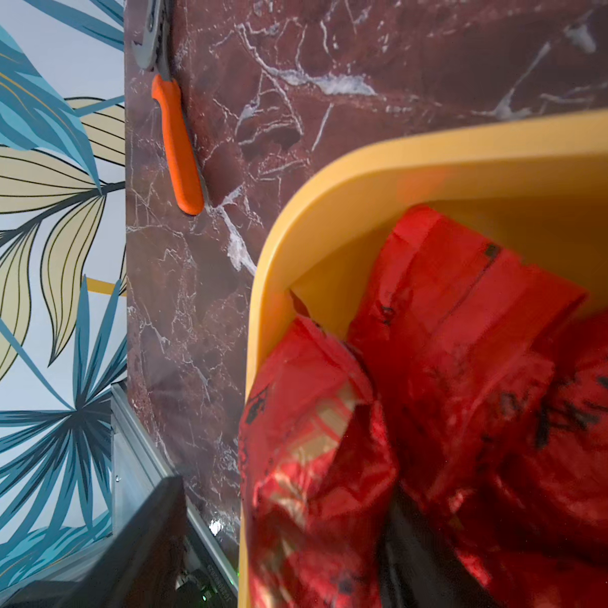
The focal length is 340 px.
The red bag located at (x=318, y=467): how do the jaws need to move on all three axes to get there?
Answer: Right by 0.3 in, up by 1.1 in, back by 0.6 in
